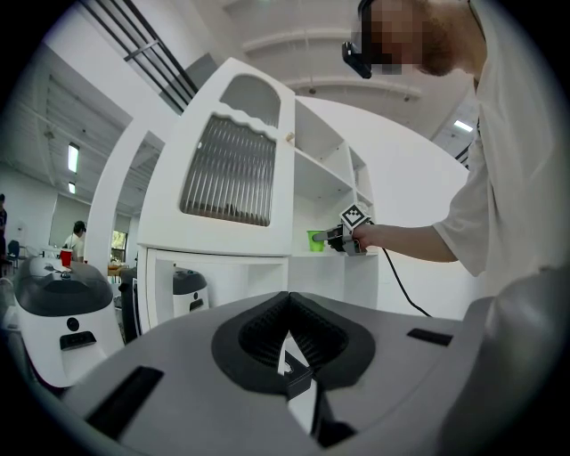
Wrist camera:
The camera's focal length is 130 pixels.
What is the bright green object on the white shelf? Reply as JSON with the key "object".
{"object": "cup"}
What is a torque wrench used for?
A torque wrench is used to tighten a bolt or nut to a set amount of torque.
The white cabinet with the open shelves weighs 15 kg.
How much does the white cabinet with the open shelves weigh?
The white cabinet weighs 15 kg.
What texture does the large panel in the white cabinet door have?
vertical ridges
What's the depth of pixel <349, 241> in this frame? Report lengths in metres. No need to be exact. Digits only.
0.39
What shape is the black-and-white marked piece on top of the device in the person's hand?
It is shaped like a cube.
